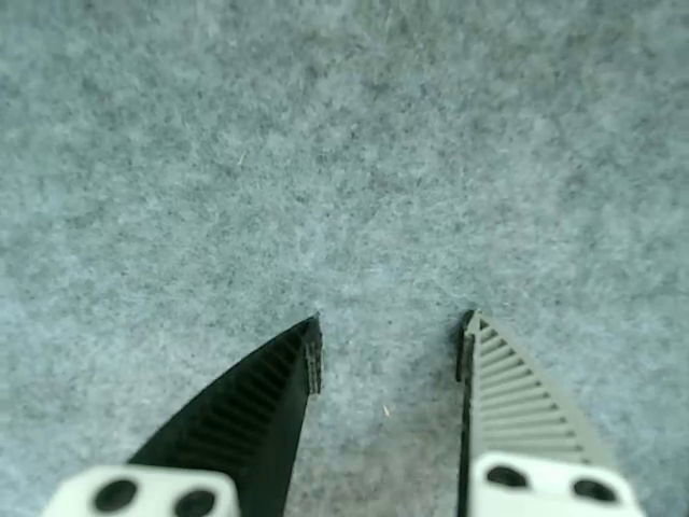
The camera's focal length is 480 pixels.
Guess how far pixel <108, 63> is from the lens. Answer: 136 mm
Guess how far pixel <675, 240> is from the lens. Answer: 144 mm
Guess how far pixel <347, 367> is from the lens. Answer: 157 mm
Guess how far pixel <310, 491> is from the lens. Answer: 169 mm
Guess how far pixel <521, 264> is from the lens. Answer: 147 mm
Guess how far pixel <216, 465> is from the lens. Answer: 82 mm
